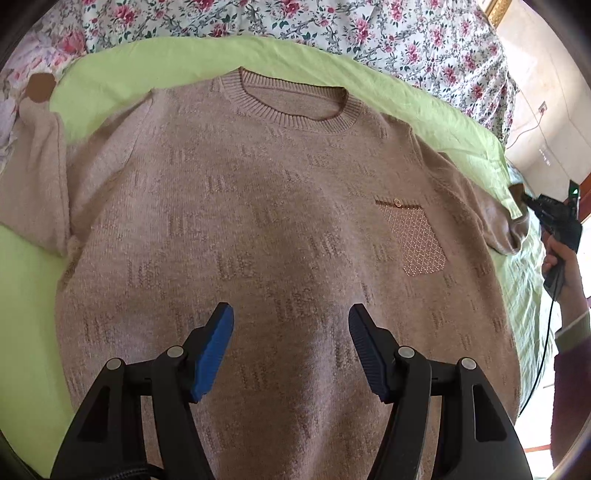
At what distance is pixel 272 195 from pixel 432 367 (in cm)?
15.9

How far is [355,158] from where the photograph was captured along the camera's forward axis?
25.7 centimetres

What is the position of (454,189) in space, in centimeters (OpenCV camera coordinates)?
(23.8, -8.3, 26.3)

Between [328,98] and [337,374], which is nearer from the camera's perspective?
[337,374]

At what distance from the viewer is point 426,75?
357mm

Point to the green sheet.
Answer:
[155, 63]

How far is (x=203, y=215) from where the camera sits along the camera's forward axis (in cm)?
15.5

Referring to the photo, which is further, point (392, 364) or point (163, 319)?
point (163, 319)

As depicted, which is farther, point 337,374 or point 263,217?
point 263,217

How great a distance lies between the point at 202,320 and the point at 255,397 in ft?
0.194

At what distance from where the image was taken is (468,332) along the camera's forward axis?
0.601 ft

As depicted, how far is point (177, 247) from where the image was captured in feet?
0.460

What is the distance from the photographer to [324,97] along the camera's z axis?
272mm

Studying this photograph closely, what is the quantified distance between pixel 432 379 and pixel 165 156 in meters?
0.232

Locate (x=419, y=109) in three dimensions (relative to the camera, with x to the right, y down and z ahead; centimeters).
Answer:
(26.7, -29.0, 35.7)

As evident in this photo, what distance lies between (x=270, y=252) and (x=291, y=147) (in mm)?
127

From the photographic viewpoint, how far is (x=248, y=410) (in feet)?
0.370

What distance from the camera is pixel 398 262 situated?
0.676ft
